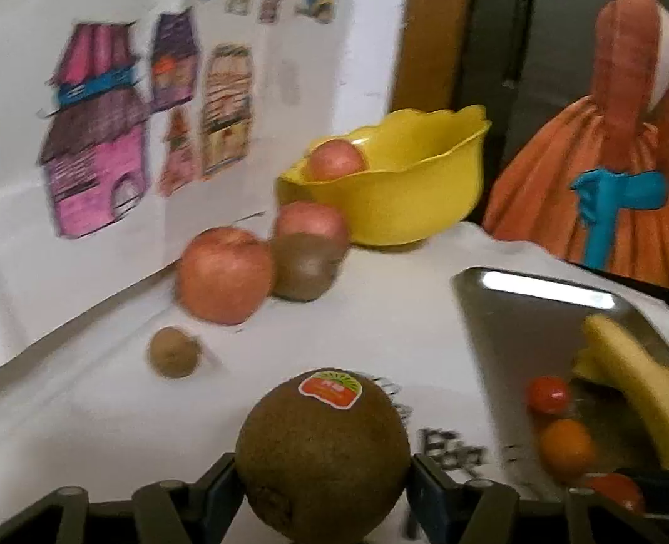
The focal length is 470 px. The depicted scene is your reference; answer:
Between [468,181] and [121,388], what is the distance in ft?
1.154

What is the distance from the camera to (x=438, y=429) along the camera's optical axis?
9.37 inches

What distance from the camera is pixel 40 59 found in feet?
0.524

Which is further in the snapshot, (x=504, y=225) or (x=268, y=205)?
(x=504, y=225)

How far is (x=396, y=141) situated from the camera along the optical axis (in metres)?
0.550

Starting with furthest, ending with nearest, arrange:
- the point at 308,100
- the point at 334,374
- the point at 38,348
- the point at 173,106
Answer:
the point at 308,100 > the point at 173,106 > the point at 38,348 > the point at 334,374

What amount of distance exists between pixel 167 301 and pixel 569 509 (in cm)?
27.8

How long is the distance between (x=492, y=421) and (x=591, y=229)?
77.6 cm

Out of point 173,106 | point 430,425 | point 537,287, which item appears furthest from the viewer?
point 537,287

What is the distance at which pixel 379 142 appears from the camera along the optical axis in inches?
21.77

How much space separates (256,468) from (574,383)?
268mm

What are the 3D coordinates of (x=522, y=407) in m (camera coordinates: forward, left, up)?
(0.256, -0.115, -0.078)

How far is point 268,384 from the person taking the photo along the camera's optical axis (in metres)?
0.250

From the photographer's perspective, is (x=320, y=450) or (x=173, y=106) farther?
(x=173, y=106)

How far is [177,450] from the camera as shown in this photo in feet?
0.632

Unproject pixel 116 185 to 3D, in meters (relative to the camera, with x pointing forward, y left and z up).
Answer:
(0.232, 0.117, 0.051)

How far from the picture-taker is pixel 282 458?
0.119m

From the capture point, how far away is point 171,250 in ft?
0.963

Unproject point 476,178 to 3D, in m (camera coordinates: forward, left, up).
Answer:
(0.448, -0.141, 0.097)

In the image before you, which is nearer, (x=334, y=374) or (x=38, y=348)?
(x=334, y=374)

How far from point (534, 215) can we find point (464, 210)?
483 millimetres

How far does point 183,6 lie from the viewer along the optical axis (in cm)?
24.1

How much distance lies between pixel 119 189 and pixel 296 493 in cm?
19.3
